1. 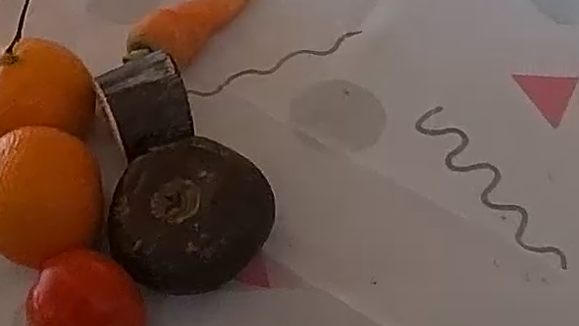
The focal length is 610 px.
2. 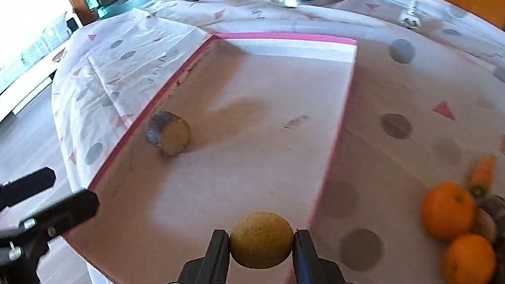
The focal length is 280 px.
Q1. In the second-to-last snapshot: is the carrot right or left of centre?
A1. Left.

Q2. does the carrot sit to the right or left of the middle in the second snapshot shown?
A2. Right.

